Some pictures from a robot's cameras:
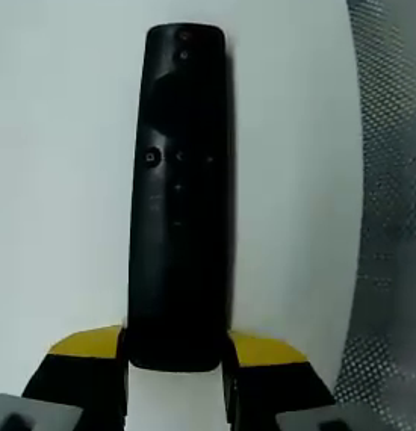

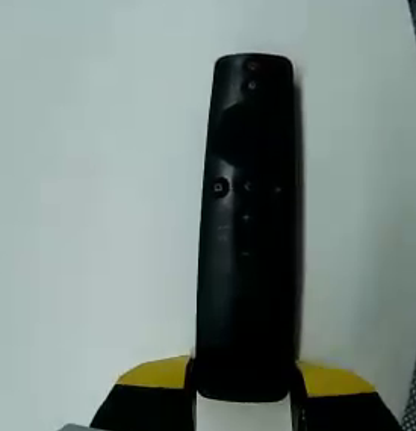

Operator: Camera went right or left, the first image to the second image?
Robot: Left.
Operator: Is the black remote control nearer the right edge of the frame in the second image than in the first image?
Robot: Yes.
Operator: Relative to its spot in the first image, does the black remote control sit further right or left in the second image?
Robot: Right.
